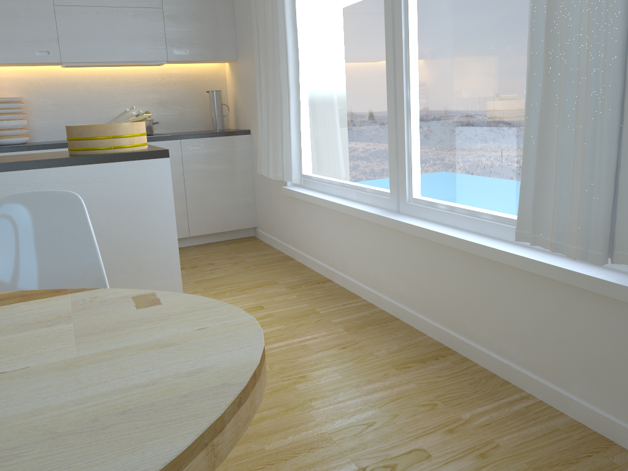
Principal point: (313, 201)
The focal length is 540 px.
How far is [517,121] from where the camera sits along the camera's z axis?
6.82 feet

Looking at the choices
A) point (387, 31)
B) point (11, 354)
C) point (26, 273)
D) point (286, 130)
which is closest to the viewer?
point (11, 354)

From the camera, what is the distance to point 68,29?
413cm

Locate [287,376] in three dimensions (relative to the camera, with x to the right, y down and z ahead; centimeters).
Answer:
(-11, 74, 229)

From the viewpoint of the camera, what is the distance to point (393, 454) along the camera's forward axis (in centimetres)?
175

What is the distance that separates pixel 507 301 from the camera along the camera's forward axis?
212 cm

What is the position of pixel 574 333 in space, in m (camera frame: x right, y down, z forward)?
(0.89, 0.45, 1.85)

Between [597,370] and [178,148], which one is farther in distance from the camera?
[178,148]

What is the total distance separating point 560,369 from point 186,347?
5.00ft

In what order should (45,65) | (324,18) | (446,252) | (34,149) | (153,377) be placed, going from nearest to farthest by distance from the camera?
1. (153,377)
2. (446,252)
3. (324,18)
4. (34,149)
5. (45,65)

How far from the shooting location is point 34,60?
4.06 metres

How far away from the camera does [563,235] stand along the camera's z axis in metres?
1.69

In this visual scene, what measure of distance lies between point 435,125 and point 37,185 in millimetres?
1808

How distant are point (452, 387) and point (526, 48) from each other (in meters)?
1.32

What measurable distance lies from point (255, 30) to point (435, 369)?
283 cm

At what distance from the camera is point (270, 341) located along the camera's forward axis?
265 centimetres

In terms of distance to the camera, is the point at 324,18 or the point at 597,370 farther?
the point at 324,18

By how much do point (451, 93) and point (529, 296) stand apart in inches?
37.0

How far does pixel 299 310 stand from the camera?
3026 millimetres

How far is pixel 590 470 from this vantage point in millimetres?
1623

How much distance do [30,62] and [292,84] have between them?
80.8 inches

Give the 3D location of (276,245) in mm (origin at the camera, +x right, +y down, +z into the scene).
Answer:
(-298, 352, 4367)
